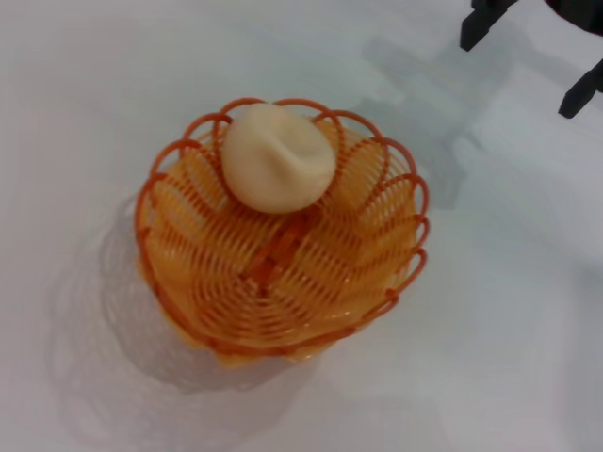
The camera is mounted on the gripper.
> Confirm or deny: the pastry is wider than 0.098 meters. True or false?
False.
